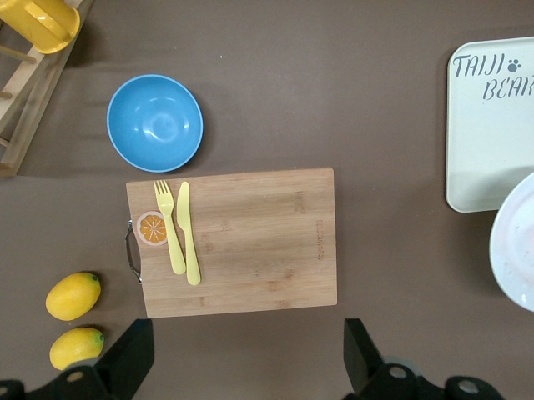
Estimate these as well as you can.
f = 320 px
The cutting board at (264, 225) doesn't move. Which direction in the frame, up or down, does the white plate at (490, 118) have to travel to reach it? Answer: down
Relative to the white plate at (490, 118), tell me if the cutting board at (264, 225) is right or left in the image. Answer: left
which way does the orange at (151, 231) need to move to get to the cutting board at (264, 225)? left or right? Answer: right
